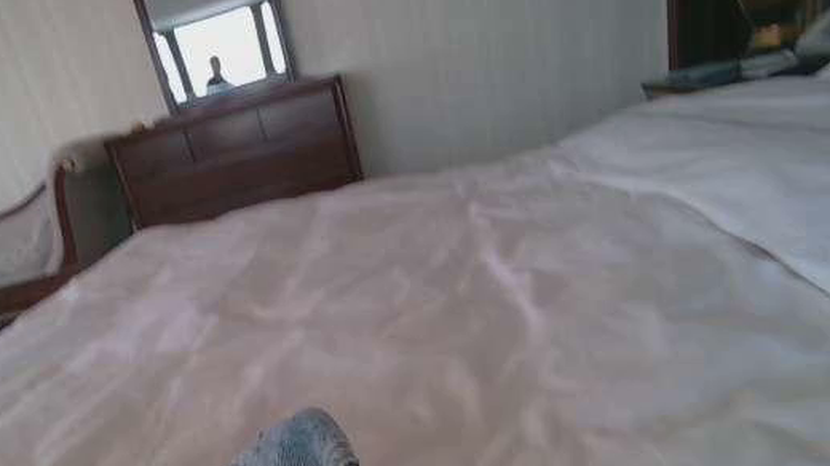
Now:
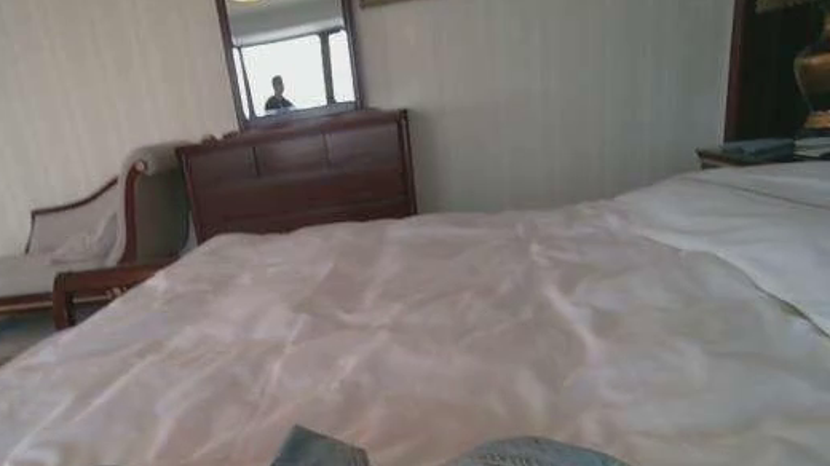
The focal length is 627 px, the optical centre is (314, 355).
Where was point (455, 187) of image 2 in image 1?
[402, 150]
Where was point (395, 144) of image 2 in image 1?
[332, 111]
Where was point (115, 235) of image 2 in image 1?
[51, 240]
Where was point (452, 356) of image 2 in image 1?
[372, 351]
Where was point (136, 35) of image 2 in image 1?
[48, 25]
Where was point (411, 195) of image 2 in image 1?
[354, 163]
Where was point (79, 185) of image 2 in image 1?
[11, 192]
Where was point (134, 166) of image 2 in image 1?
[61, 166]
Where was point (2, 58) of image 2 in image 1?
out of view
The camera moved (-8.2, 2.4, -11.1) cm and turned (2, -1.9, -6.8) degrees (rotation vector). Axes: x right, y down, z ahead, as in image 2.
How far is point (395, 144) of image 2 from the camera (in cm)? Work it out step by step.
In image 1: (332, 111)
Lens distortion: small
With the camera's turn undone = (332, 111) rotated by (-2, 1.9, 6.8) degrees = (380, 140)
Parallax in x = 380 − 395 = -15 px
Pixels from centre = 380 − 314 = 66 px
Depth = (focal length × move right − pixels from centre × move ahead) ÷ parallax = (627 × (-8.2) − 66 × (-11.1)) ÷ (-15) = (-5141.4 − (-732.6)) ÷ (-15) = -4408.8 ÷ (-15) = 293.9 cm
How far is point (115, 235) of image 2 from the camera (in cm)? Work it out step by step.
In image 1: (51, 240)
Lens distortion: small
With the camera's turn undone = (51, 240) rotated by (-2, 1.9, 6.8) degrees = (90, 235)
Parallax in x = 90 − 115 = -25 px
Pixels from centre = 90 − 314 = -224 px
Depth = (focal length × move right − pixels from centre × move ahead) ÷ parallax = (627 × (-8.2) − (-224) × (-11.1)) ÷ (-25) = (-5141.4 − 2486.4) ÷ (-25) = -7627.8 ÷ (-25) = 305.1 cm
